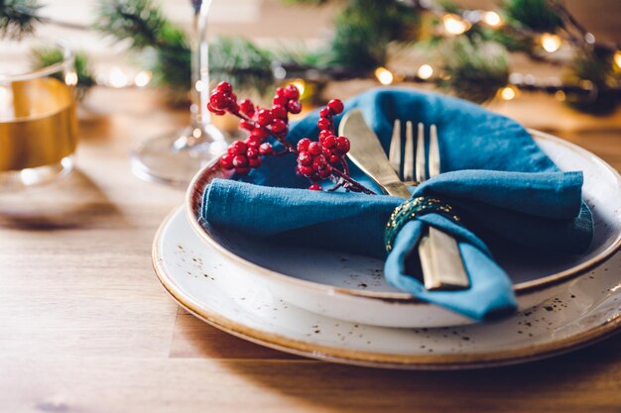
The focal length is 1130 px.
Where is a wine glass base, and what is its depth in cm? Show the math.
Pixel: (176, 155)
Edge pixels: (132, 169), (225, 142)
Span in pixels = √((225 - 132)² + (169 - 142)²) = 97 px
True span ≈ 7.3 cm
Depth = focal length · true span / span in pixels = 1130 · 7.3 / 97 = 85.0 cm
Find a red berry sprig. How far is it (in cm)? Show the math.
Pixel: (277, 128)
Edge pixels: (207, 104), (372, 193)
Span in pixels = √((372 - 207)² + (193 - 104)²) = 187 px
True span ≈ 11.0 cm
Depth = focal length · true span / span in pixels = 1130 · 11.0 / 187 = 66.5 cm
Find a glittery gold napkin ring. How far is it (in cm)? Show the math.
Pixel: (413, 214)
Edge pixels: (384, 232), (444, 202)
Span in pixels = √((444 - 384)² + (232 - 202)²) = 67 px
True span ≈ 3.5 cm
Depth = focal length · true span / span in pixels = 1130 · 3.5 / 67 = 59.0 cm
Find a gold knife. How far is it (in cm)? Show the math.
Pixel: (386, 176)
Edge pixels: (346, 115), (457, 287)
Span in pixels = √((457 - 346)² + (287 - 115)²) = 205 px
True span ≈ 11.7 cm
Depth = focal length · true span / span in pixels = 1130 · 11.7 / 205 = 64.5 cm
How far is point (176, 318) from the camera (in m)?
0.622
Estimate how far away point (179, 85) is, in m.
0.972
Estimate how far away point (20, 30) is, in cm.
91.6
